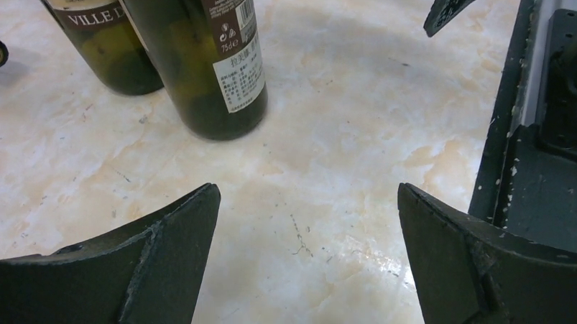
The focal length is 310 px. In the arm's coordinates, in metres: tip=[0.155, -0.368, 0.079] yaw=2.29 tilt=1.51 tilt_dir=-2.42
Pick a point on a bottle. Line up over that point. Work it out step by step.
Bottle: pixel (80, 2)
Going straight down, the gripper lands at: (310, 243)
Offset right in the image: about -0.150 m
Offset up in the image: about 0.128 m
Image right, in the arm's axes = (cos(yaw), sin(yaw)) = (cos(2.29), sin(2.29)) = (-0.659, 0.752)
Image up, in the arm's axes = (-sin(yaw), cos(yaw)) = (-0.752, -0.659)
Move = offset right * image right + offset up * image up = -0.150 * (-0.659, 0.752) + 0.128 * (-0.752, -0.659) = (0.003, -0.197) m
New position = tip + move = (0.155, -0.368) + (0.003, -0.197) = (0.158, -0.565) m
Distance to move = sqrt(0.003^2 + (-0.197)^2) = 0.197 m
Lined up to begin with (within 0.02 m)? 0.197 >= 0.02, so no
